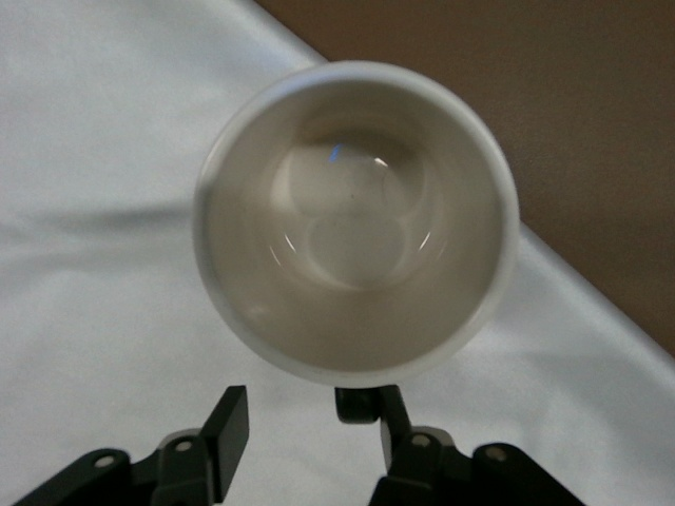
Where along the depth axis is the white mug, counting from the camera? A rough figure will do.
around 191 millimetres
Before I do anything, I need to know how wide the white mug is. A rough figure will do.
around 124 millimetres
